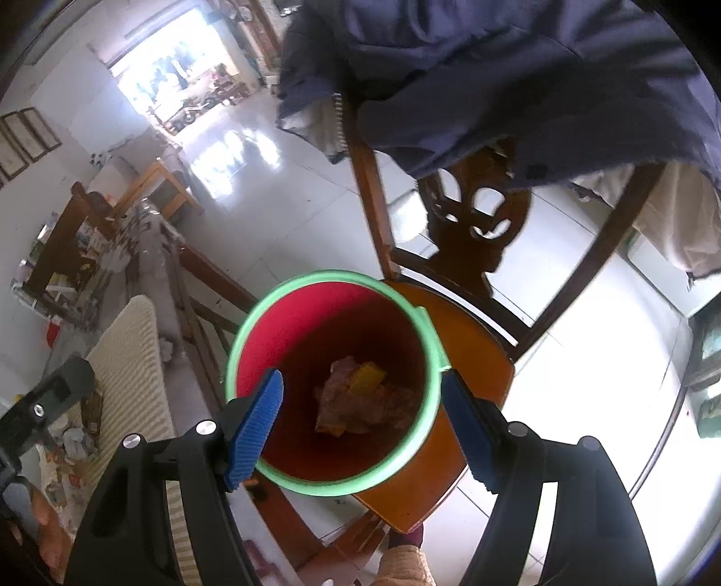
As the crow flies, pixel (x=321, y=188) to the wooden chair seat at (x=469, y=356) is 131.4 cm.
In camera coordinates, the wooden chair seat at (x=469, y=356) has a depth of 49.1 cm.
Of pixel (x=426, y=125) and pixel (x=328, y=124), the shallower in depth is pixel (x=426, y=125).
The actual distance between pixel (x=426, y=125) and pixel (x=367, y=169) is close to 18.4 cm.
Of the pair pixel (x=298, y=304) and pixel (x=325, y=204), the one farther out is pixel (x=325, y=204).
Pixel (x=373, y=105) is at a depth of 24.2 cm.
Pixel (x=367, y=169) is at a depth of 39.2 cm.
